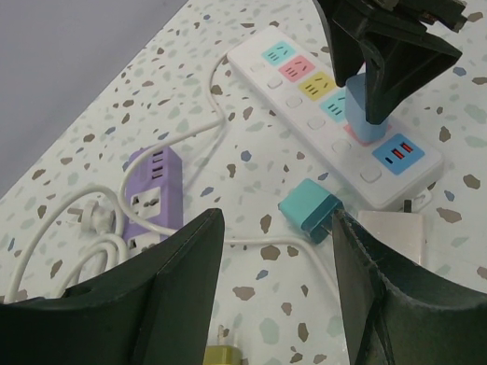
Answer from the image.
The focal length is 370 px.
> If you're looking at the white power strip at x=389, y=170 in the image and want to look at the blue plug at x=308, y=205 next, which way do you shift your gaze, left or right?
left
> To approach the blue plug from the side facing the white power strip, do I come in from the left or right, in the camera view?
right
